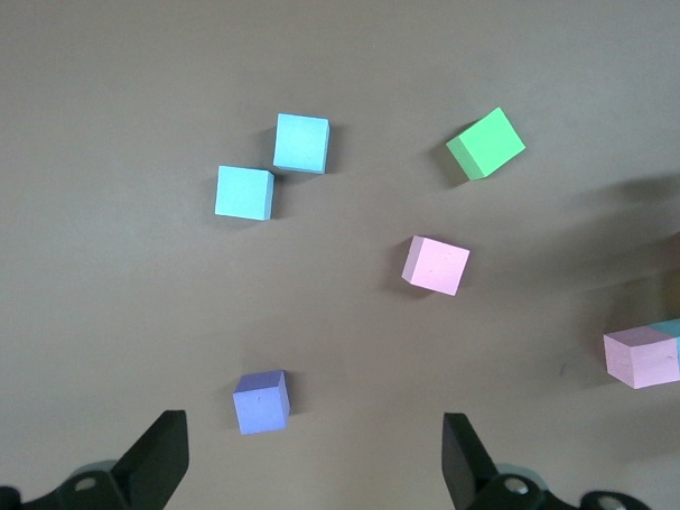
Q1. How should I move — left/right, up/down — so the gripper aims at the pink block at <434, 268>?
A1. 4.9 in right, 1.4 in up

Q2. How should I move — left/right, up/down — so the gripper aims at the light blue block at <244, 189>?
A2. 4.2 in left, 5.2 in up

Q3. How should I move — left/right, up/down — so the gripper aims at the light blue cube at <301, 135>?
A3. 1.5 in left, 7.7 in up

Q4. Would a 30 in advance of the TCP along its approach vector fall short of the pink block at <434, 268>? Yes or no?
A4. no

Q5. How far in the gripper's pointing direction does the light blue block at <244, 189> lie beyond the fingertips?
A5. 14.7 in

Q6. What forward advance puts the fingertips level with the light blue cube at <301, 135>?
A6. 14.7 in

